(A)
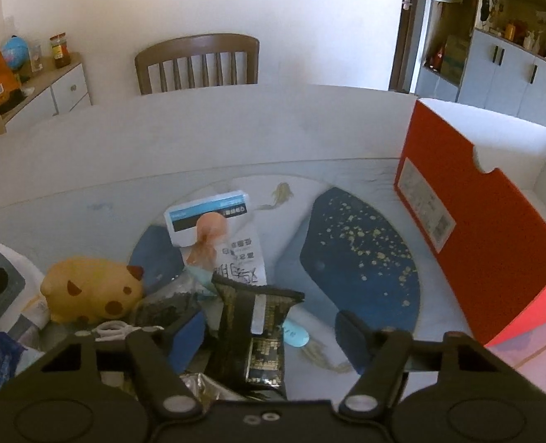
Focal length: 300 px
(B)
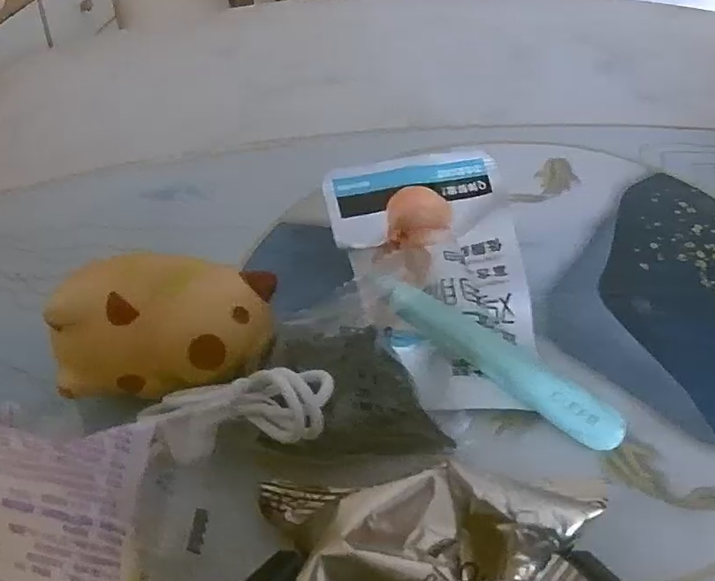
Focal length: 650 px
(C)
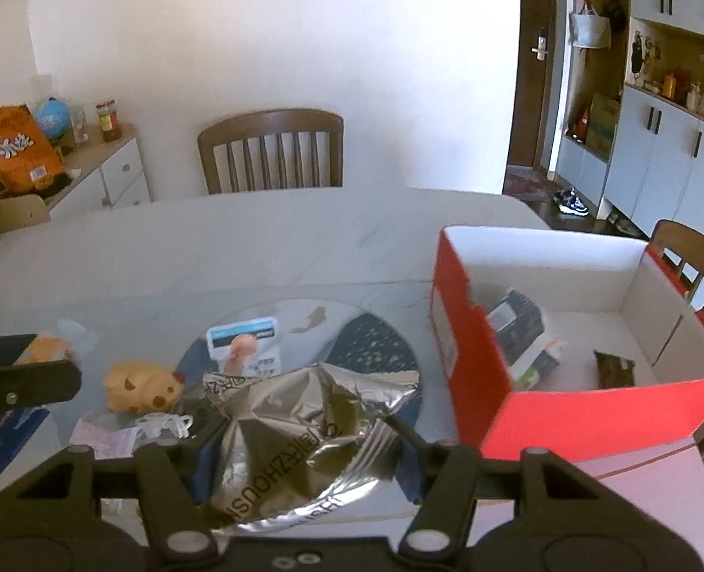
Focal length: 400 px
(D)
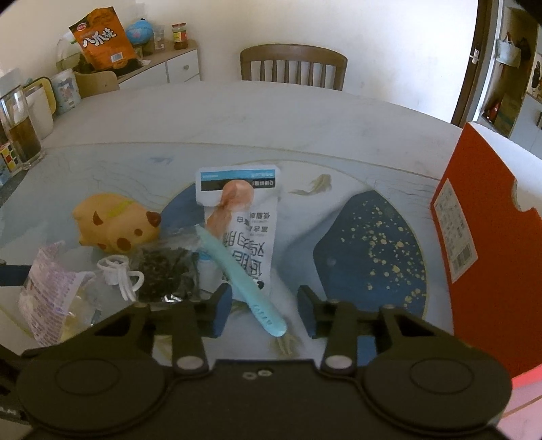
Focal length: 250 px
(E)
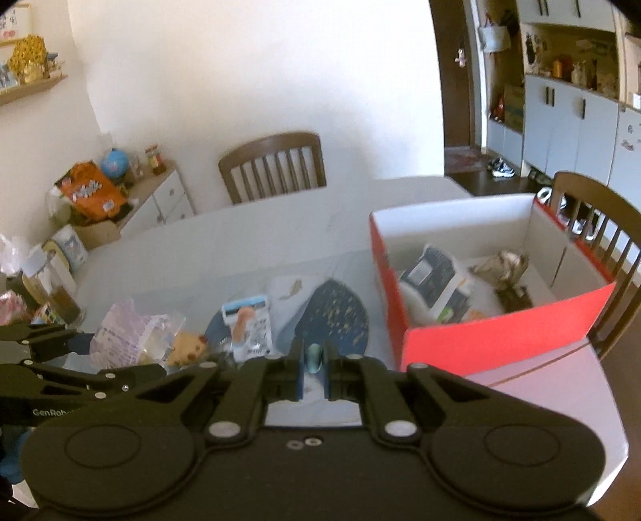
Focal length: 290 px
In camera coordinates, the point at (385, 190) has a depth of 67.7 centimeters.
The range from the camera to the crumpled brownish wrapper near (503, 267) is 35.9 centimeters.
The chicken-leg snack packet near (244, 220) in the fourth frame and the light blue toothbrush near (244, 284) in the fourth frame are 5.4 centimeters apart.
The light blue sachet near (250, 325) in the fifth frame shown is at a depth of 40.6 centimeters.
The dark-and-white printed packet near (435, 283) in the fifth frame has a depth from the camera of 35.4 centimeters.
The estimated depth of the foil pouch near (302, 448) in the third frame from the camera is 10.6 centimeters.
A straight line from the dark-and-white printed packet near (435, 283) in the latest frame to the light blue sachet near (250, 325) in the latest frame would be 25.3 centimeters long.
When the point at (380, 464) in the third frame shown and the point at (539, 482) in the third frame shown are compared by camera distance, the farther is the point at (380, 464) in the third frame shown.
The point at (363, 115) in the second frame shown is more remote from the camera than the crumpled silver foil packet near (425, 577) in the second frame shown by 27.1 centimeters.
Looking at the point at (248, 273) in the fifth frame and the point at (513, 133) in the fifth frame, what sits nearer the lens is the point at (248, 273) in the fifth frame.
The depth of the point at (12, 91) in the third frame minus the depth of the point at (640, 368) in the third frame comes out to 46.5 centimeters.
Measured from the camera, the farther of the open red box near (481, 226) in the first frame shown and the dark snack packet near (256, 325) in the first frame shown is the open red box.
